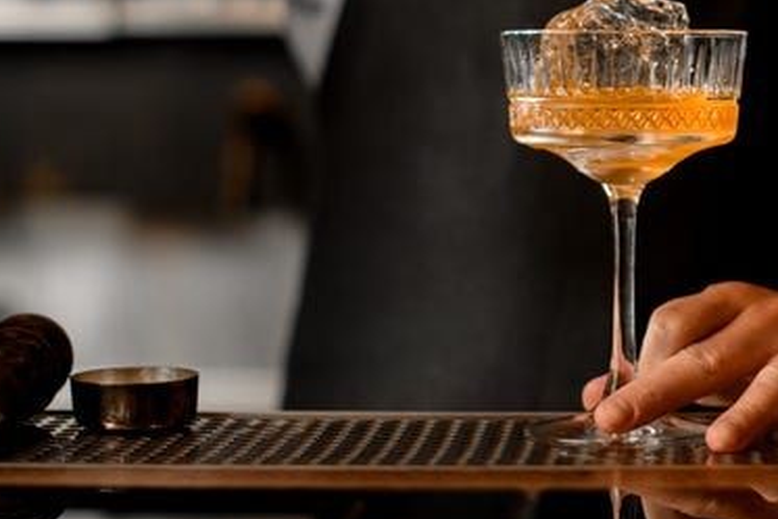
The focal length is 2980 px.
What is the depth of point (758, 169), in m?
1.76
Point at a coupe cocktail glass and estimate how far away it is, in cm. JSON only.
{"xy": [622, 151], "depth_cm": 132.9}
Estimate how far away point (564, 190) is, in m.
1.73
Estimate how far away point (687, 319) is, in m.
1.39
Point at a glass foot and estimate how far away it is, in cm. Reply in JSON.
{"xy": [618, 442], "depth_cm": 130.8}
